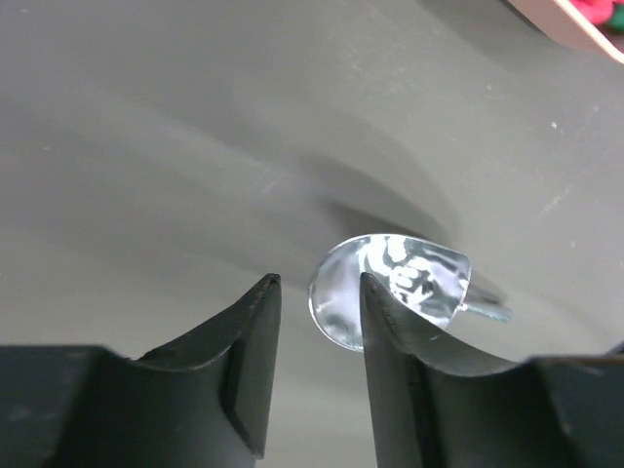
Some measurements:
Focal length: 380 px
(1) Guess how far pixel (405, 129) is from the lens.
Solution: roughly 181 mm
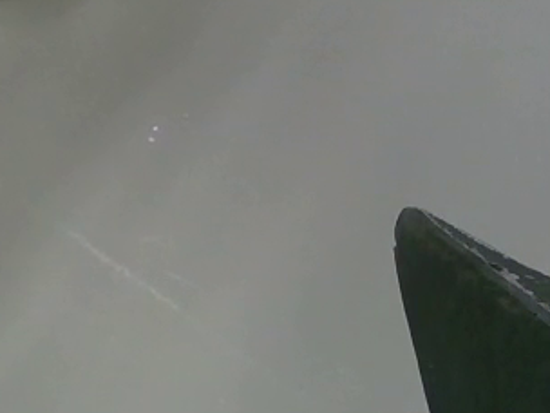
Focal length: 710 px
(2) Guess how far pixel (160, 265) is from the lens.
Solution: roughly 330 mm
